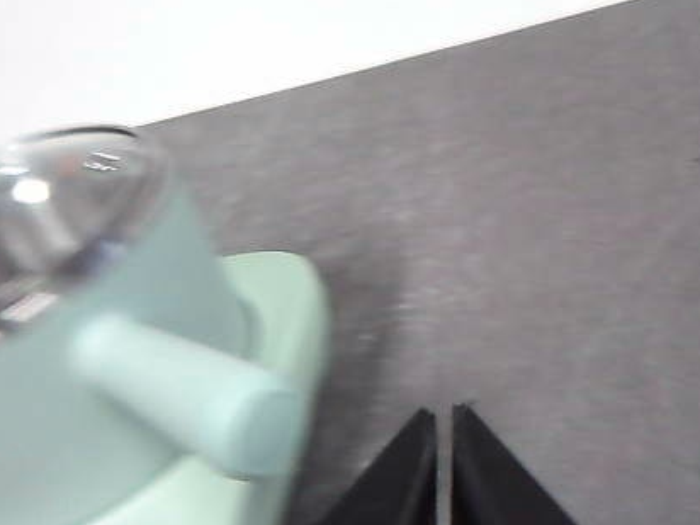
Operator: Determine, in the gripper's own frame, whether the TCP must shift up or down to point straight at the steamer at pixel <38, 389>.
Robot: down
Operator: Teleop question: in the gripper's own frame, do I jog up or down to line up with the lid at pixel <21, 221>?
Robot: down
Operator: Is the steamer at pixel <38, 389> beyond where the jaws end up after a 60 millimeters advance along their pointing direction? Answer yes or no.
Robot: yes
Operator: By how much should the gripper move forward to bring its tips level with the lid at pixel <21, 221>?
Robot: 171 millimeters
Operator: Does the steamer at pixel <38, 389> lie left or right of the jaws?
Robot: left
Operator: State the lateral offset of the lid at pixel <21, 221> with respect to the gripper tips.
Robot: left by 159 millimeters
